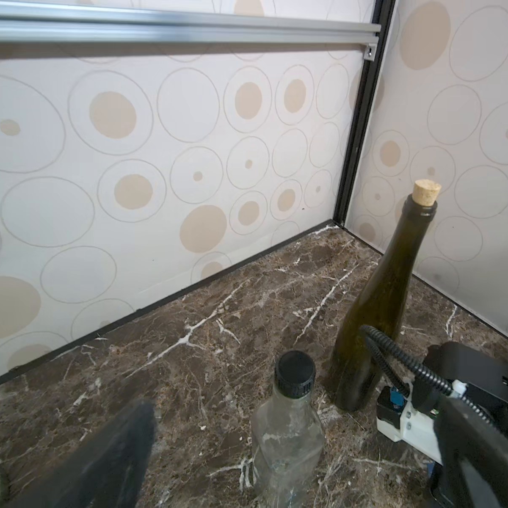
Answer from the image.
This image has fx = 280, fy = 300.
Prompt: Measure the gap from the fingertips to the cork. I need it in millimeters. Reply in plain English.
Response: 219 mm in a straight line.

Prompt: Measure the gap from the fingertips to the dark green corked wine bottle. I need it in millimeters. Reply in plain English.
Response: 248 mm in a straight line.

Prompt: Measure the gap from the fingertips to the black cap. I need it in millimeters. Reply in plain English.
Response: 102 mm in a straight line.

